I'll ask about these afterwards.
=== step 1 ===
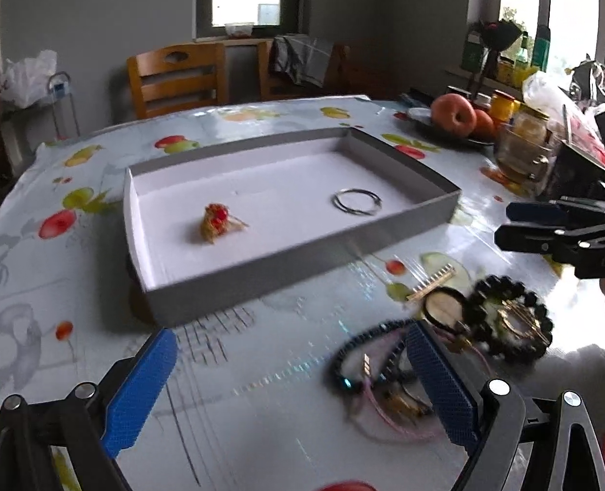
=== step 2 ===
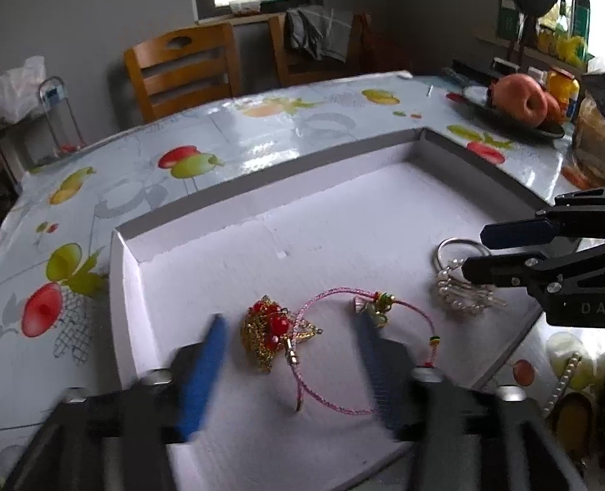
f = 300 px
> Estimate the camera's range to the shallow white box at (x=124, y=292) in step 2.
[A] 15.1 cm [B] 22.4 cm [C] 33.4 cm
A
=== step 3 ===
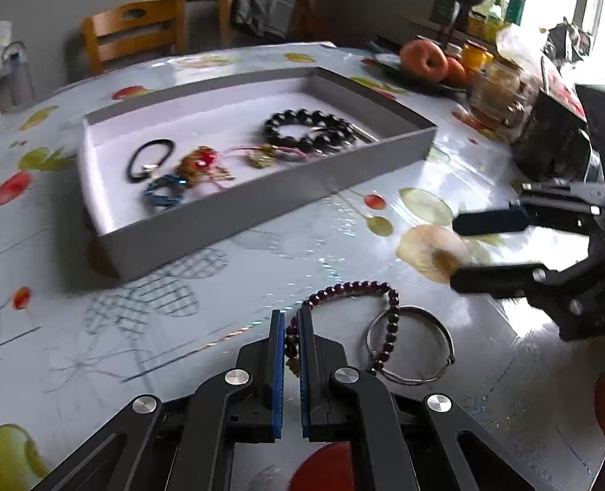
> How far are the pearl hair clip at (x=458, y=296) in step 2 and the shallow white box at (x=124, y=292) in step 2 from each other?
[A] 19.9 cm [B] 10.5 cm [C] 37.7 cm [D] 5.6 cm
A
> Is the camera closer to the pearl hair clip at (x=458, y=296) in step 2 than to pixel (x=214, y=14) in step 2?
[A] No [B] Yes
B
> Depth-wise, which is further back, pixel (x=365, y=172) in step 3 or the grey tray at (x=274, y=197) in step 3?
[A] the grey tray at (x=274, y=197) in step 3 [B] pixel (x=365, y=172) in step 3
B
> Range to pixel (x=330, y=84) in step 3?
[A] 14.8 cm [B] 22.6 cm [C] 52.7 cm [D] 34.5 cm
D
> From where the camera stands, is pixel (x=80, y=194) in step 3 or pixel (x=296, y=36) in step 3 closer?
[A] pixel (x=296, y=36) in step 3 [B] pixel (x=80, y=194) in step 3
B
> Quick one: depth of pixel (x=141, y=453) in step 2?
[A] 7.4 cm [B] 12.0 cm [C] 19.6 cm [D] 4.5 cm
D
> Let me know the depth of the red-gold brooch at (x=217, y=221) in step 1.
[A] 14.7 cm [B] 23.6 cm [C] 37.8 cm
B
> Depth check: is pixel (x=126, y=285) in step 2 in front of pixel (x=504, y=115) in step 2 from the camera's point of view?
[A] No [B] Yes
B
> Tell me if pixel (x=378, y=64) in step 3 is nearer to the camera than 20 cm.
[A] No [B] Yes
A
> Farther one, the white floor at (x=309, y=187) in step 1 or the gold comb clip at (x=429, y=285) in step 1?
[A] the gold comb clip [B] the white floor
B
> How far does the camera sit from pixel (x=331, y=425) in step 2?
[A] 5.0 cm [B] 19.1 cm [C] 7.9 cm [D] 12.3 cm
D
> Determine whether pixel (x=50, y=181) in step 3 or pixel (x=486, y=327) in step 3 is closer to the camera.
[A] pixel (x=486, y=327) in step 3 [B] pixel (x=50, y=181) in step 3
A
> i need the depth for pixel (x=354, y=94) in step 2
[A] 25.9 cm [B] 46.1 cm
B
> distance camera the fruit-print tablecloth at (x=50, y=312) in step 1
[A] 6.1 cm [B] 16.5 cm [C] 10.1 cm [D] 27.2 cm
B
